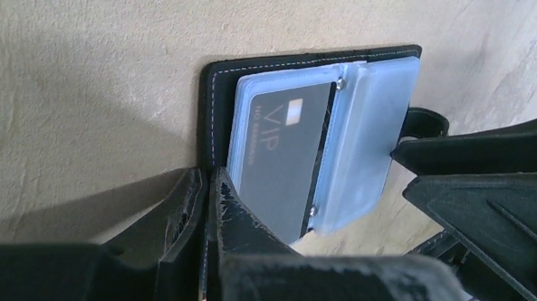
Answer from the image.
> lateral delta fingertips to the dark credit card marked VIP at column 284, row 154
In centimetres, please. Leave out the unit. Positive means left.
-3.2
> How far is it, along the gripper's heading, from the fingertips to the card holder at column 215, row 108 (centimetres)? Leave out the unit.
1.4
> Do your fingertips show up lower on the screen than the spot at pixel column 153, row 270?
no
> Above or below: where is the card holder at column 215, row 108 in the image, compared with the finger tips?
above
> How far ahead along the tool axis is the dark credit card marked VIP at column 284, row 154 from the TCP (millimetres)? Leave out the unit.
21
